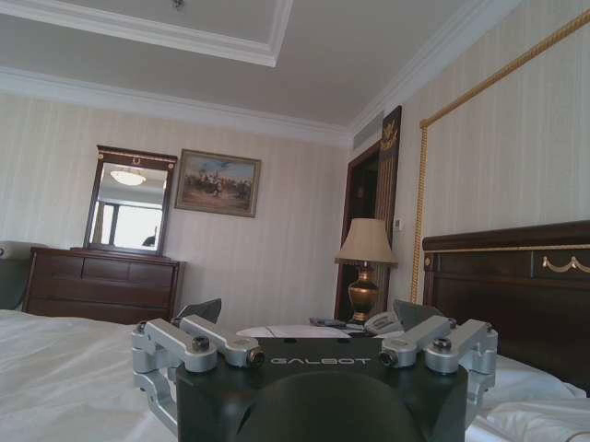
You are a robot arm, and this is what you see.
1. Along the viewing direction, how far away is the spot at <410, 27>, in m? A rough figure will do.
About 2.28 metres.
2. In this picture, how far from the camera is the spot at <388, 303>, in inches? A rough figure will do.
Estimated at 102 inches.
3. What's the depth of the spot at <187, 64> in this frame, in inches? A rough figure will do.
Somewhere near 116 inches.
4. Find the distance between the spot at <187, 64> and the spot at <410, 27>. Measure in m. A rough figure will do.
1.75 metres
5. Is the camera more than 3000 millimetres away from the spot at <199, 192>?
yes
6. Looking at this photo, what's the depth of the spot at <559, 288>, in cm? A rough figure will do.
125 centimetres from the camera.
